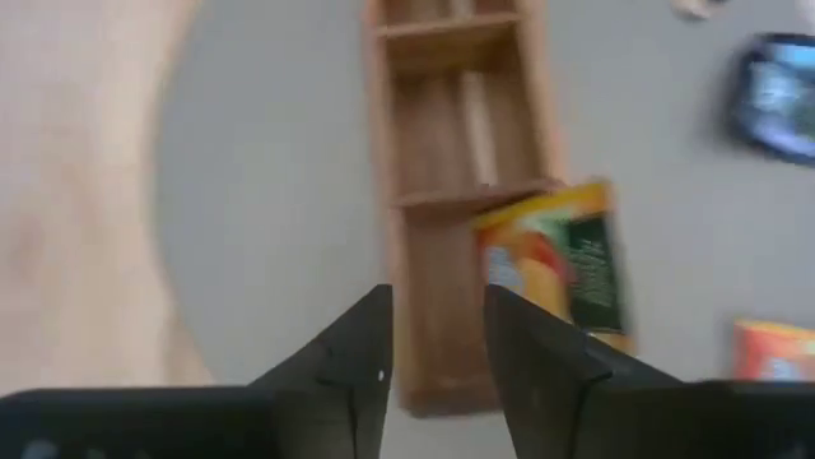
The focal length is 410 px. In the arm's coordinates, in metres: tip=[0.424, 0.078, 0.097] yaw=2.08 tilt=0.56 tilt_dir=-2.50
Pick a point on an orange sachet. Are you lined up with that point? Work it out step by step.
Orange sachet: at (554, 260)
Where the gripper would land: (441, 307)
Gap right in the image ≈ 0.044 m
Gap up in the image ≈ 0.017 m
Image right, in the arm's axes = (cos(yaw), sin(yaw)) = (cos(2.08), sin(2.08)) = (-0.487, 0.873)
Image up, in the arm's axes = (-sin(yaw), cos(yaw)) = (-0.873, -0.487)
Move = gap right * image right + gap up * image up = 0.044 * (-0.487, 0.873) + 0.017 * (-0.873, -0.487) = (-0.036, 0.030) m
Target = tip + move = (0.424, 0.078) + (-0.036, 0.030) = (0.388, 0.108) m
Length of the move = sqrt((-0.036)^2 + 0.030^2) = 0.047 m
Lined up (within 0.02 m)? 0.047 >= 0.02, so no
